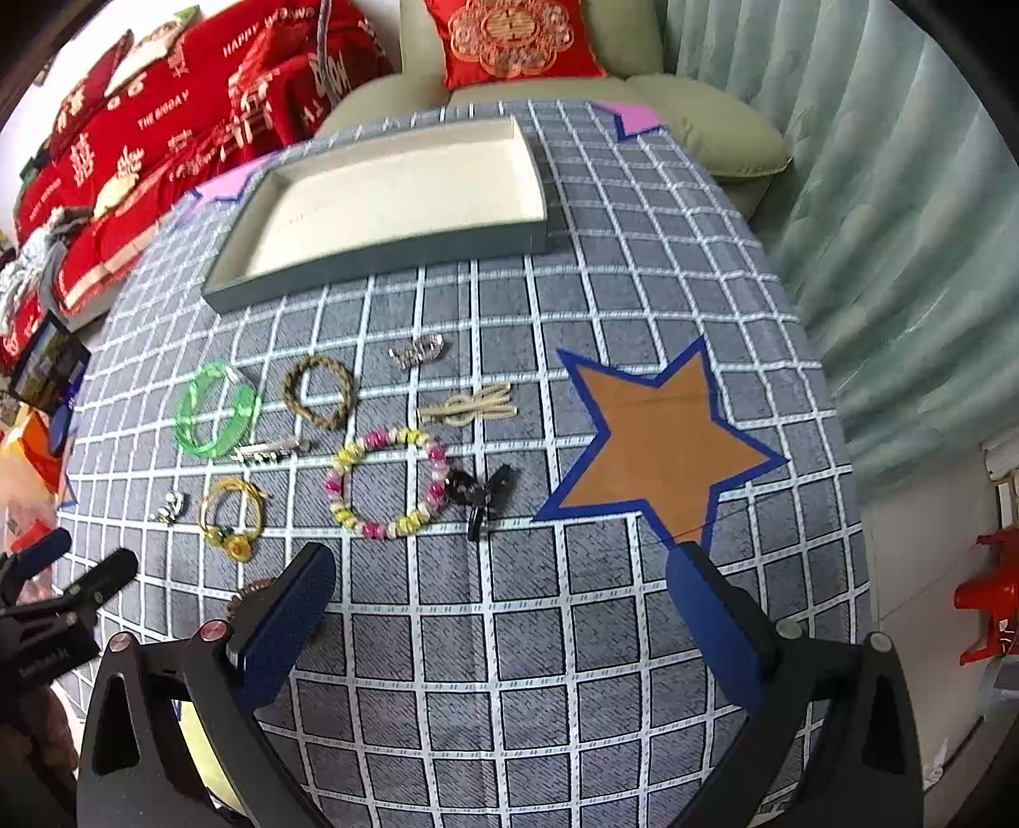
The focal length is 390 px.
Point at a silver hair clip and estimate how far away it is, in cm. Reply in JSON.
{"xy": [426, 349], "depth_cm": 23.9}
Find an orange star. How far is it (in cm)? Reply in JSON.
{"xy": [663, 455], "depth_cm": 20.7}
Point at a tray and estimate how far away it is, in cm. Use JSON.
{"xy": [437, 193], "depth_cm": 30.0}
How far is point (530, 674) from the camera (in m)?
0.169
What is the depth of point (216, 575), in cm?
19.2
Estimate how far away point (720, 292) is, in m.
0.250
